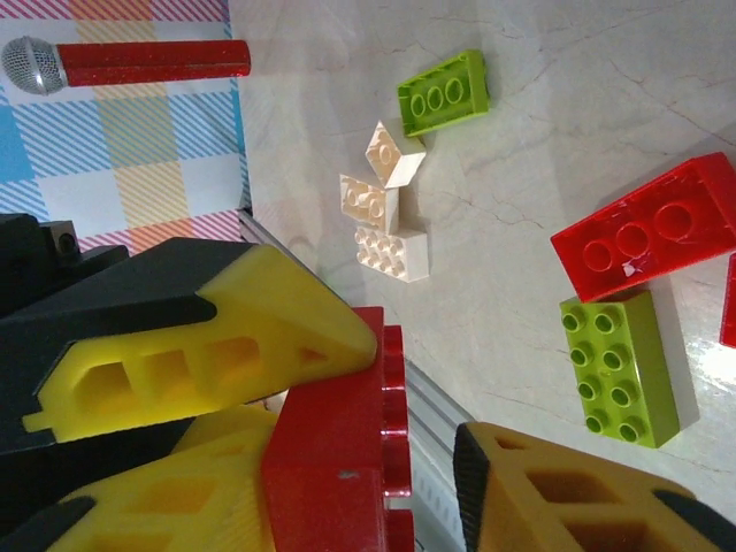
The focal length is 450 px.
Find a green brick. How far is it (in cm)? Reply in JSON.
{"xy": [616, 355], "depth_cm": 18.3}
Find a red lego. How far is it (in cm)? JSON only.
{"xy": [673, 223], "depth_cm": 15.4}
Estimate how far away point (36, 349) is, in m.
0.08
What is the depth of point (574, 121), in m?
0.20
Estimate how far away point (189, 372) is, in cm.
9.0
